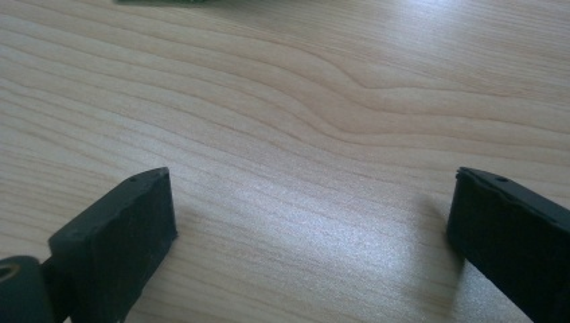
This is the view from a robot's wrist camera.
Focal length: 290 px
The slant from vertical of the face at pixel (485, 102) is 90 degrees.
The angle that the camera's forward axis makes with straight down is 27 degrees.
